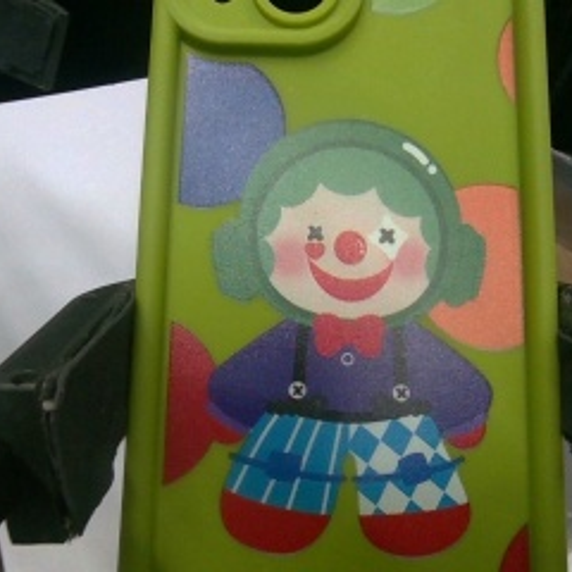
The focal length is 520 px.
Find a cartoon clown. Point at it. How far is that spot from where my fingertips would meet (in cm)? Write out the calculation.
Where the fingertips would meet: pixel (328, 315), depth ≈ 11.2 cm
Cartoon clown: pixel (349, 394), depth ≈ 8.1 cm
Forward = object depth - fingertip depth = 8.1 - 11.2 = -3.1 cm
Right of the fingertips ≈ 0.1 cm
Down from the fingertips ≈ 1.1 cm
Distance = sqrt(forward^2 + right^2 + down^2) = sqrt((-3.1)^2 + 0.1^2 + 1.1^2) = 3.3 cm
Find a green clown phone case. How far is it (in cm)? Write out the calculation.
Position in the image: (346, 444)
Edges: (139, 286), (554, 286)
Size in pixels = 554 - 139 = 415 px
Physical size ≈ 6.6 cm
Depth = focal length * physical size / size in pixels = 520 * 6.6 / 415 = 8.3 cm
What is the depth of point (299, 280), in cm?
8.4
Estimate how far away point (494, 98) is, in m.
0.086
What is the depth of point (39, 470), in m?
0.061
